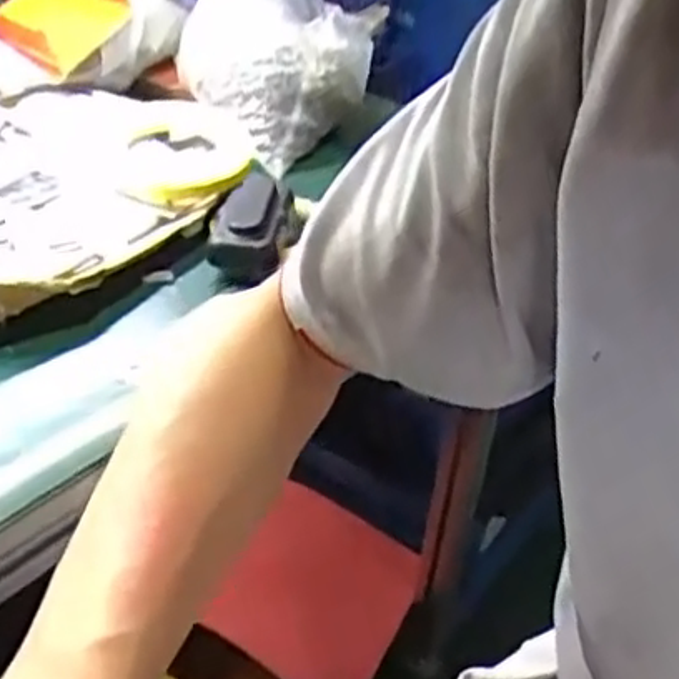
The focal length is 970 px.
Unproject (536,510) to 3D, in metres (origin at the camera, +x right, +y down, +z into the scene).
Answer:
(0.262, 0.228, 1.298)

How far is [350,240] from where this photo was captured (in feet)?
1.220

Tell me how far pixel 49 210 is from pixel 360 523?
799 millimetres

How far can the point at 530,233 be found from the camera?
0.332 metres

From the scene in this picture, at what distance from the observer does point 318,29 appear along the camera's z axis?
31.62 inches

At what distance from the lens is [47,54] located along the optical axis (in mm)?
800

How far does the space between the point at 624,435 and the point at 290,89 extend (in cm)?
56.0

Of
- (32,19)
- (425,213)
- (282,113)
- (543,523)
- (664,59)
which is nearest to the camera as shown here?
(664,59)

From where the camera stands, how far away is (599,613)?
35.6 centimetres

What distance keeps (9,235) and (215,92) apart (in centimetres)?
23.8

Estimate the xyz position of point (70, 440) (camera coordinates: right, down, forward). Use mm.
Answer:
(-158, 59, 557)

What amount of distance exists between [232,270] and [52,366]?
14.4 cm

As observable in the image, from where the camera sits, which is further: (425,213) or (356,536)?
(356,536)

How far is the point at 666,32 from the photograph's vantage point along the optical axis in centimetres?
28.2

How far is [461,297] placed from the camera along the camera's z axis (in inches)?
13.93

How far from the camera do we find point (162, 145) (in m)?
0.778

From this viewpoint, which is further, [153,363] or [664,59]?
[153,363]

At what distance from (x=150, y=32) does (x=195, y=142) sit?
0.155 metres

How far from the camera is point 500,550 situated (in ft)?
4.210

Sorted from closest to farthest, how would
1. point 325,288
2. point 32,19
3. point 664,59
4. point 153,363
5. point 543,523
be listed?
1. point 664,59
2. point 325,288
3. point 153,363
4. point 32,19
5. point 543,523

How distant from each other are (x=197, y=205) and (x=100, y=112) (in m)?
0.172

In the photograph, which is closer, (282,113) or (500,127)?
(500,127)

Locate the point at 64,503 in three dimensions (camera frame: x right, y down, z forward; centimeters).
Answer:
(-14.6, 8.7, 50.1)
